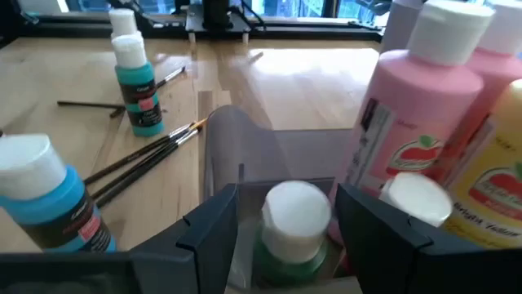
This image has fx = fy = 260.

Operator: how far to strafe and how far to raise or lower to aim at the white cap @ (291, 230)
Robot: Left 0.1 centimeters; down 1.2 centimeters.
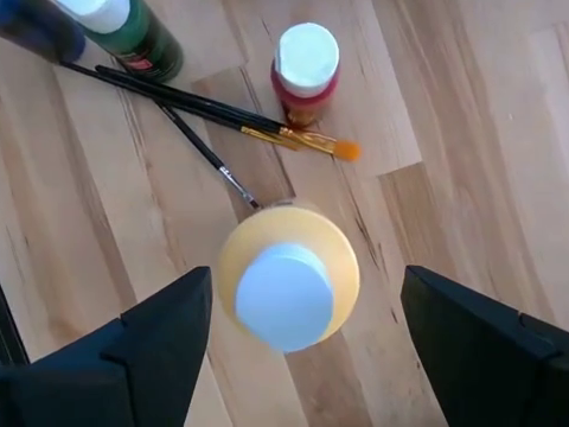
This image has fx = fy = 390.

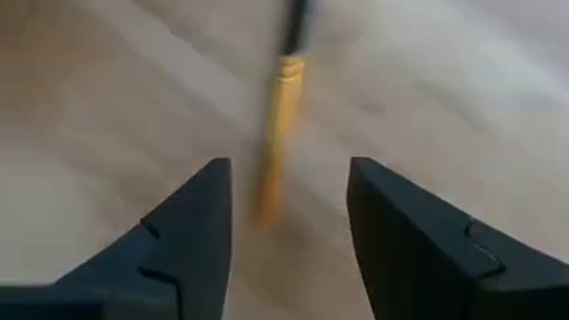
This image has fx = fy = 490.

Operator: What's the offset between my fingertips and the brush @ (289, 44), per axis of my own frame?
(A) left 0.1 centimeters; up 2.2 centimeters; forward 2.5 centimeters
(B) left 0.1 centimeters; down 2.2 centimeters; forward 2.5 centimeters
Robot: (A)
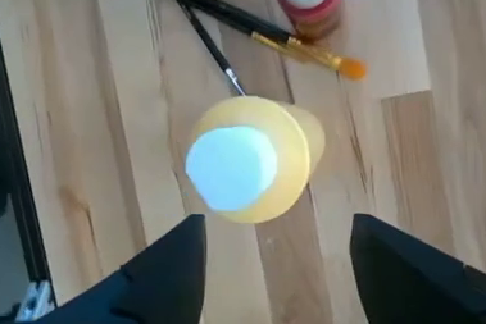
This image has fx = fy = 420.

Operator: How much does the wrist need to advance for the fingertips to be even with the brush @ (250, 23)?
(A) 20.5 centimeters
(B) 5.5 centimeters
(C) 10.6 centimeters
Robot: (A)
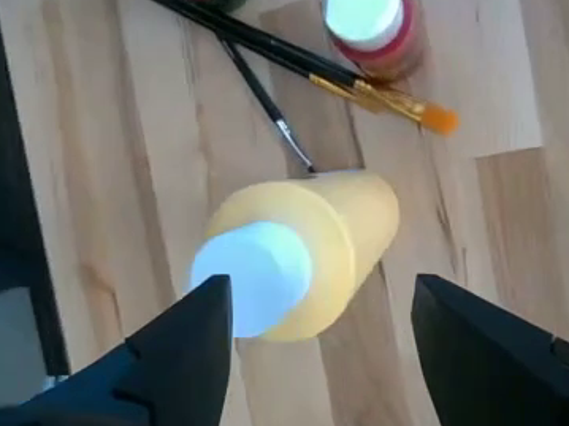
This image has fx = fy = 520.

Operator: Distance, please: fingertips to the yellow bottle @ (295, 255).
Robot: 2.8 centimeters.
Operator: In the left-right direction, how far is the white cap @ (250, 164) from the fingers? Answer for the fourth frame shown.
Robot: Left 0.9 centimeters.
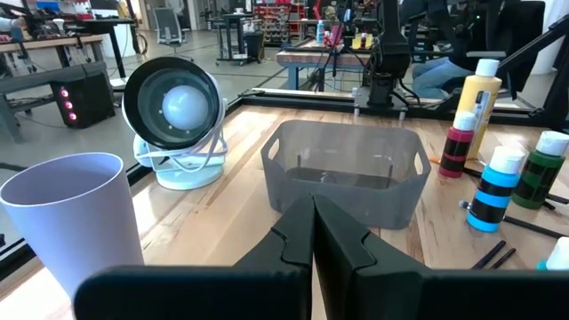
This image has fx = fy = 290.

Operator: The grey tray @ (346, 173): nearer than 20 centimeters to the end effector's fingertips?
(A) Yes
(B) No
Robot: (B)
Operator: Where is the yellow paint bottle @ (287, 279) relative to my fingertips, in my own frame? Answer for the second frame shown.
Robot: Left 0.8 centimeters; up 0.3 centimeters; back 0.4 centimeters.
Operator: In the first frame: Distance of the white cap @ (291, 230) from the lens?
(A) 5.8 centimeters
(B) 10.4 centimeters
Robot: (B)
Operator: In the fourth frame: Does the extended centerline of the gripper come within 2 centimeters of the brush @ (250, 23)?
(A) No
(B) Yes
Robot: (A)
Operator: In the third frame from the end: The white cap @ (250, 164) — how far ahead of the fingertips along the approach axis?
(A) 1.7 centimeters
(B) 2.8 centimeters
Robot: (B)
